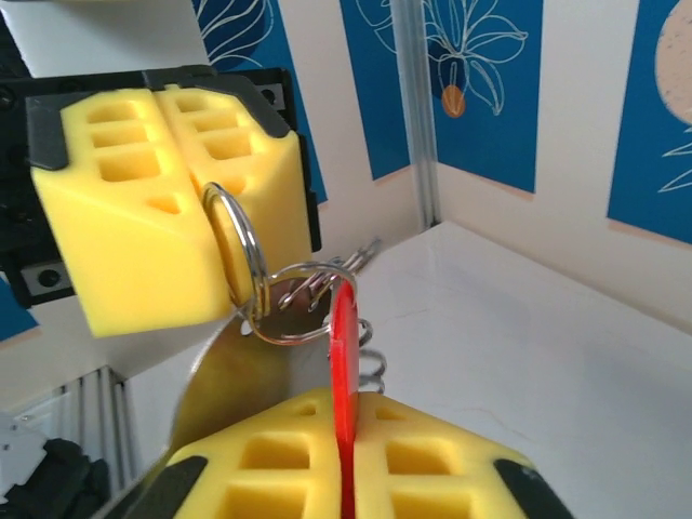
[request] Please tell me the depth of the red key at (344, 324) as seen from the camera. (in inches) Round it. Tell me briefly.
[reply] Looks like 3 inches.
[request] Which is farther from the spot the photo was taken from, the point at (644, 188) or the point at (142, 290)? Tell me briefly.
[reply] The point at (644, 188) is the more distant one.
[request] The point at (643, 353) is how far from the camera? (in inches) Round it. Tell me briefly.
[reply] Somewhere near 22 inches.
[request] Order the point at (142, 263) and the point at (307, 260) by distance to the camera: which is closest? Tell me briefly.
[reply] The point at (142, 263) is in front.
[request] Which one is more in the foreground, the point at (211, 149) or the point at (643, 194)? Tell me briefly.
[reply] Closer: the point at (211, 149)
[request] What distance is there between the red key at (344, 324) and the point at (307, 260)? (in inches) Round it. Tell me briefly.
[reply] approx 1 inch
